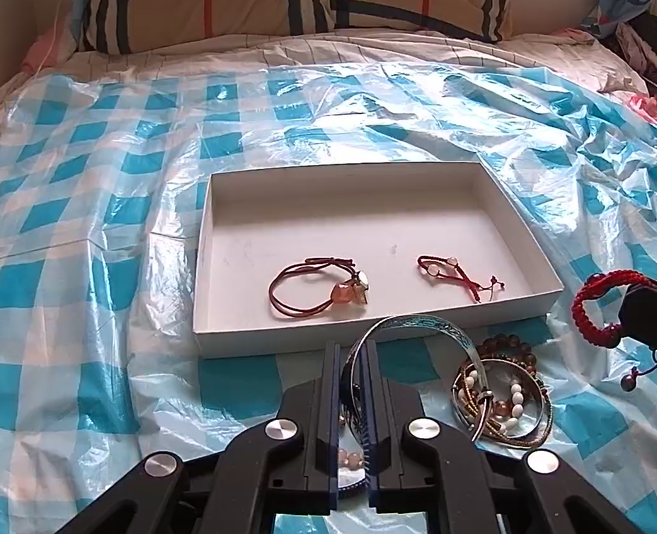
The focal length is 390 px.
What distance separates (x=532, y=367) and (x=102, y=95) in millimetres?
786

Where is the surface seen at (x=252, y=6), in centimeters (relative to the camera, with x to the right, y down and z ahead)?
(-18.5, -61.2, 75.8)

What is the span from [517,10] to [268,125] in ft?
3.448

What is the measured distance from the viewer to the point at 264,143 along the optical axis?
1.574 ft

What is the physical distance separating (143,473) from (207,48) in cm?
92.1

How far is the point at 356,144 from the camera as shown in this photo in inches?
19.17

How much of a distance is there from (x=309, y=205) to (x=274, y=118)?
0.817ft

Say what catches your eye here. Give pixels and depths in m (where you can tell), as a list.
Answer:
- charm (315, 282): 0.322 m
- white shallow box (219, 222): 0.364 m
- blue-and-white checked plastic sheet (62, 285): 0.285 m
- red braided bracelet (588, 307)
- blue patterned bangle (428, 322)

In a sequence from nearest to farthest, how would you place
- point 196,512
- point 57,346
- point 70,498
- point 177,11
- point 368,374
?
point 196,512, point 368,374, point 70,498, point 57,346, point 177,11

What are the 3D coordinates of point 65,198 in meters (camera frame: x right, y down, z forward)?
(-0.309, -0.077, 0.373)

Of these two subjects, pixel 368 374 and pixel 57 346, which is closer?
pixel 368 374

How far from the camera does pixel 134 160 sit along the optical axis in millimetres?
461

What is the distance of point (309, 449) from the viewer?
0.259 ft

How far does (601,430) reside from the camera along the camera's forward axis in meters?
0.208

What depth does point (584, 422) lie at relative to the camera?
0.215 metres

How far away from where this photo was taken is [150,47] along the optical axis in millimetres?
759

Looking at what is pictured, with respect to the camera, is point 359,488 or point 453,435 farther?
point 359,488

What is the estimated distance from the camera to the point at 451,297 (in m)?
0.317
